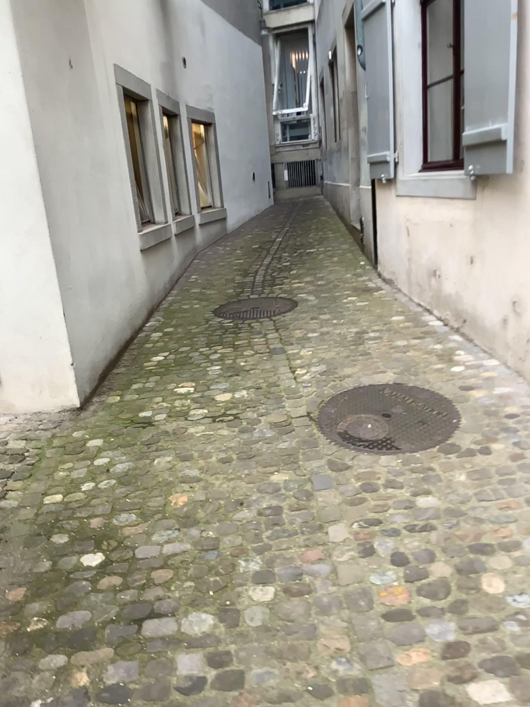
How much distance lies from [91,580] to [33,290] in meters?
1.85

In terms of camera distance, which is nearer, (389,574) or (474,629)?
(474,629)

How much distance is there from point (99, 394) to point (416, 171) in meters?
2.90

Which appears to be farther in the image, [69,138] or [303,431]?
[69,138]

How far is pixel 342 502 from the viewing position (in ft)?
7.96

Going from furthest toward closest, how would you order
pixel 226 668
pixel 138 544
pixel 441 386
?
1. pixel 441 386
2. pixel 138 544
3. pixel 226 668

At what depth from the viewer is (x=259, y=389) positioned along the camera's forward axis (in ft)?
11.5

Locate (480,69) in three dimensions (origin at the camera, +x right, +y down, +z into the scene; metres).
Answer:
(1.21, -1.55, 3.28)

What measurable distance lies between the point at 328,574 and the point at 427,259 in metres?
2.86

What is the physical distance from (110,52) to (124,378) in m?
2.71

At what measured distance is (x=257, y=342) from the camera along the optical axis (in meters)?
4.23

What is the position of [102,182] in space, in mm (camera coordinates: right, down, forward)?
(-1143, -1155, 4148)

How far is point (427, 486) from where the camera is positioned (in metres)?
2.46

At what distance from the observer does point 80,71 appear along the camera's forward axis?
383 centimetres

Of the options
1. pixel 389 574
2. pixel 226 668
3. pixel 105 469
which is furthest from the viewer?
pixel 105 469

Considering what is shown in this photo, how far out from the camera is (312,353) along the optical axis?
3941mm

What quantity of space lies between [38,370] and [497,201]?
9.34 ft

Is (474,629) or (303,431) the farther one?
(303,431)

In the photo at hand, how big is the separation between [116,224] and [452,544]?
335cm

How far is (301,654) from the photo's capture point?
5.81ft

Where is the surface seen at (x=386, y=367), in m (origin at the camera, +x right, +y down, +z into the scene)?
(0.76, 0.13, 3.62)

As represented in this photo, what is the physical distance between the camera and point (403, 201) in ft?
15.5

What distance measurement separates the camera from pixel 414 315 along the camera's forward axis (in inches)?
176
